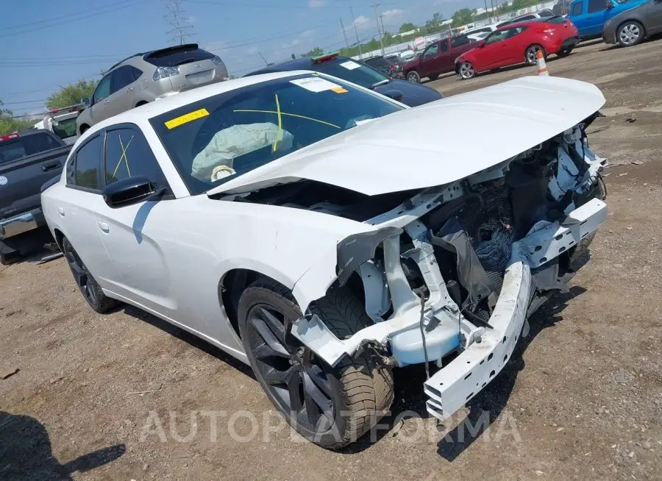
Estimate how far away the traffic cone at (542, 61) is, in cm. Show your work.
Edges: (539, 49), (546, 76)
Real size ~ 19.1 cm
Apparent size = sqrt((546 - 539)**2 + (76 - 49)**2) = 28 px
Focal length ~ 570 px
Distance from the camera = focal length * real size / apparent size = 570 * 19.1 / 28 = 388.8 cm
